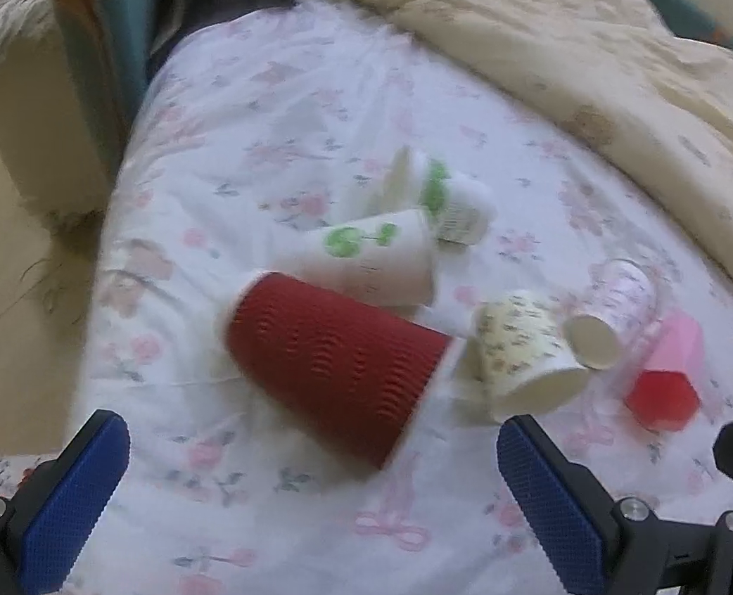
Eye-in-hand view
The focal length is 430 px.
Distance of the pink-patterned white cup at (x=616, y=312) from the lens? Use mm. 281
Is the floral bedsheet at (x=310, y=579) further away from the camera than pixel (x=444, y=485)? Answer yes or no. no
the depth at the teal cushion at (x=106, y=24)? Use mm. 306
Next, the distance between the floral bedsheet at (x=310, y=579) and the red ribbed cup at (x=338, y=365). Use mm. 121
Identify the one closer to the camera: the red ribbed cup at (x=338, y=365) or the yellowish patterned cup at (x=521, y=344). red ribbed cup
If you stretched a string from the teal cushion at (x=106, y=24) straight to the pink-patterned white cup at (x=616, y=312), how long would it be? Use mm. 515
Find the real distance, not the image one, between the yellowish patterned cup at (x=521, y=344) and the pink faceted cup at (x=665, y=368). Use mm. 135
